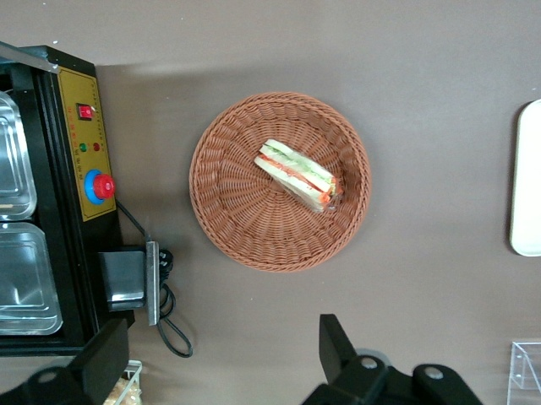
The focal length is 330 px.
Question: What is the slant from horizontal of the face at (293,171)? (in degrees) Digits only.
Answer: 42

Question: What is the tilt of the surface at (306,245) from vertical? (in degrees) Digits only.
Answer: 39

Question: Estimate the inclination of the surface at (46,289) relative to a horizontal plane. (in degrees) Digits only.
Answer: 7

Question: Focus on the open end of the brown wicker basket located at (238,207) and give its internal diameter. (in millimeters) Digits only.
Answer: 272

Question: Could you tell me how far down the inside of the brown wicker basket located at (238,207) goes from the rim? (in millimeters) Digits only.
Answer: 46

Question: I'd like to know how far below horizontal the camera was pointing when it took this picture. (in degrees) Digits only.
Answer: 79

